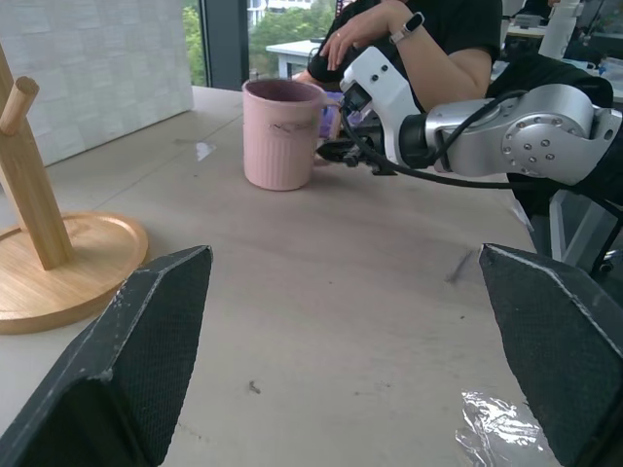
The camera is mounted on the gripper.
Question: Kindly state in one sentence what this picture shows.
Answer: The picture shows a gripper's view of a tabletop on which a robotic arm is positioned beside a mug, with a wooden stand to the left and a seated person behind.

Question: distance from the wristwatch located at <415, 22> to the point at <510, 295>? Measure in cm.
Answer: about 63.0 cm

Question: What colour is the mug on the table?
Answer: Pink

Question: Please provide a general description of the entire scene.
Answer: A pink mug stands on a light-coloured tabletop, with a white and grey robotic arm reaching towards it from the right and a wooden stand on the left. Two dark gripper fingers extend into the foreground. A person in dark clothing sits in the background near large windows, beyond which greenery is visible.

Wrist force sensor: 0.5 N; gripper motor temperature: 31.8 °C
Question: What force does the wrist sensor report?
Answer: 0.5 N

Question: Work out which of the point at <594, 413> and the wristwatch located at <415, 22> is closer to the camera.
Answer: the point at <594, 413>

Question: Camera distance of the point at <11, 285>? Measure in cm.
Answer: about 26.6 cm

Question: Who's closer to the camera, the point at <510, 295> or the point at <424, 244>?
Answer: the point at <510, 295>

